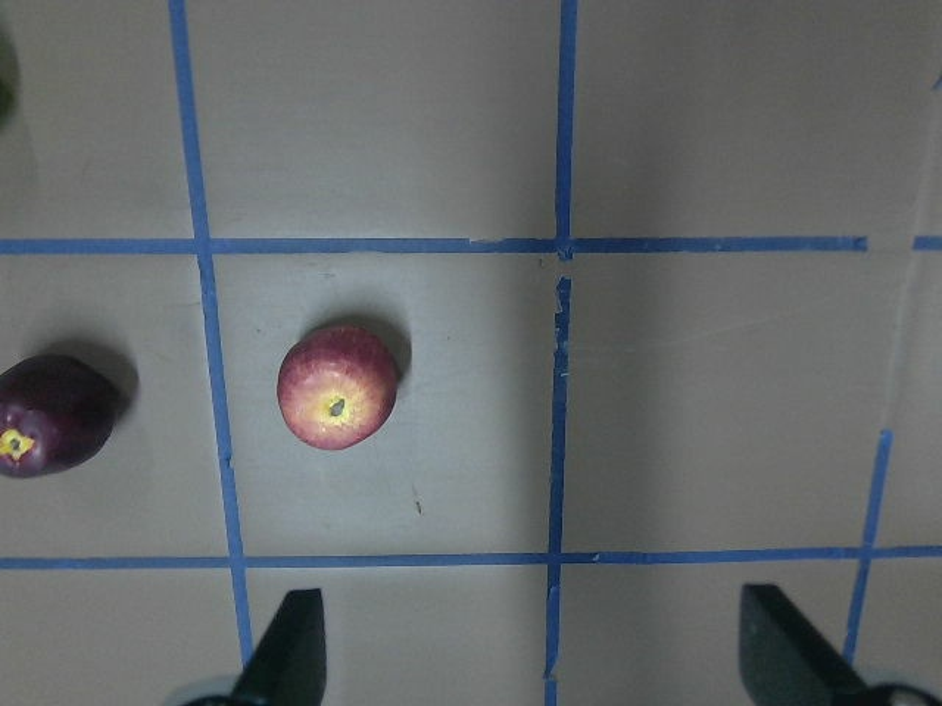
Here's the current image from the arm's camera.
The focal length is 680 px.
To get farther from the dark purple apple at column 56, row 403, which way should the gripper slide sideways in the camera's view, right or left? Right.
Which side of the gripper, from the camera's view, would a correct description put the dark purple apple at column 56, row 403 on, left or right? Left.
